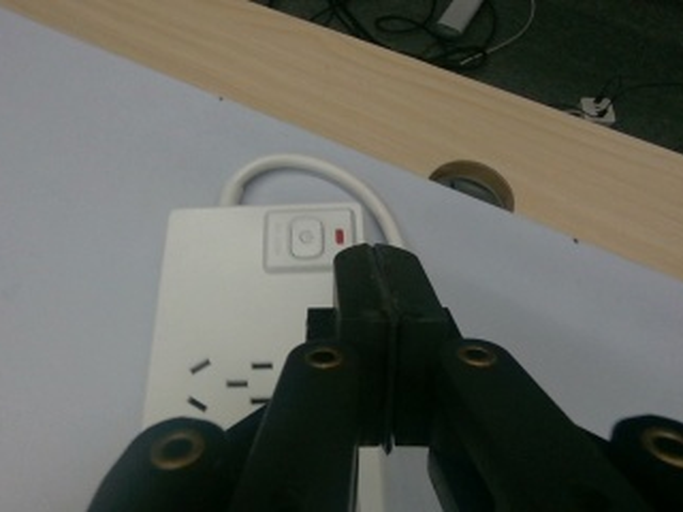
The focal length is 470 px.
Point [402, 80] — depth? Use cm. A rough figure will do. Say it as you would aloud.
twenty-nine centimetres
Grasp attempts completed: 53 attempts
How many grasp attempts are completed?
53 grasp attempts have been completed.
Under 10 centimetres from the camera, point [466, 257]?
nope
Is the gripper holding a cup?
No, it isn't.
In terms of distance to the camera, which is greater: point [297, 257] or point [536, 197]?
point [536, 197]
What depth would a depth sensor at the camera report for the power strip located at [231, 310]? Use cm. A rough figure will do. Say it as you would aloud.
eighteen centimetres
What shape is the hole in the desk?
The hole in the desk is round.
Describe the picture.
A black gripper is over a white power strip with a curved cable, on a pale desk with a wood-coloured edge, and more cables lie on the dark floor beyond.
